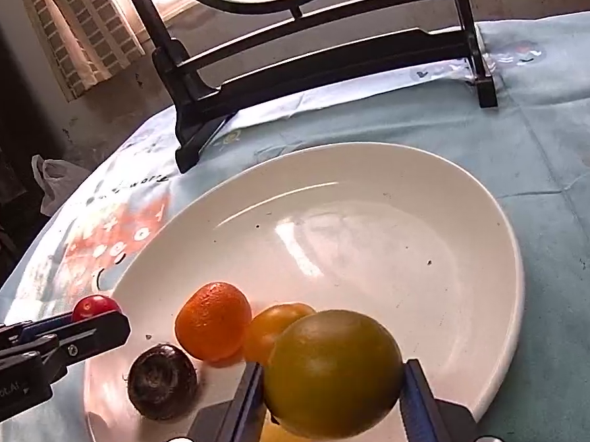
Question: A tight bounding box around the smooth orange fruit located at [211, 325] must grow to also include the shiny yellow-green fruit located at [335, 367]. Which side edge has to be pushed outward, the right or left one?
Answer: Right

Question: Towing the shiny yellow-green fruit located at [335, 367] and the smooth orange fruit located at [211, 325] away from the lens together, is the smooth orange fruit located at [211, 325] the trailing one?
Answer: No

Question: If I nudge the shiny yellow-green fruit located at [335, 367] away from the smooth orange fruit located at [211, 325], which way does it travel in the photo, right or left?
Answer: Right

